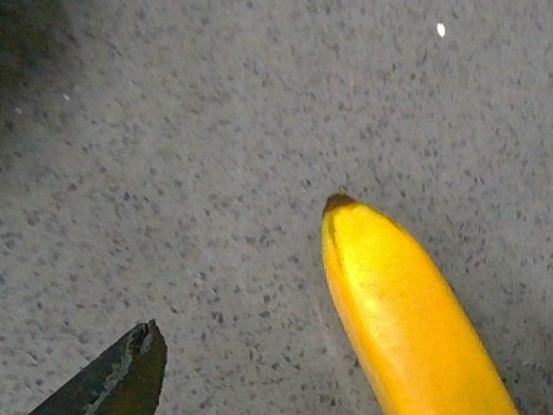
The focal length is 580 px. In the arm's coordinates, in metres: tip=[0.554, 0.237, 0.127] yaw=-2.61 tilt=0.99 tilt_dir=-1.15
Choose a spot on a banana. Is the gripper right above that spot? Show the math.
Banana: pixel (429, 373)
Where the gripper would land: (310, 401)
Offset right in the picture ≈ 0.028 m
Offset up in the picture ≈ 0.004 m
Picture right, in the arm's axes = (cos(yaw), sin(yaw)) = (cos(-2.61), sin(-2.61)) = (-0.862, -0.507)
Picture up, in the arm's axes = (-sin(yaw), cos(yaw)) = (0.507, -0.862)
Move = offset right × picture right + offset up × picture up = 0.028 × (-0.862, -0.507) + 0.004 × (0.507, -0.862) = (-0.022, -0.018) m
Goal = tip + move = (0.554, 0.237) + (-0.022, -0.018) = (0.532, 0.219) m
Length of the move = √((-0.022)² + (-0.018)²) = 0.028 m
Lined up (within 0.02 m)? 0.028 ≥ 0.02, so no
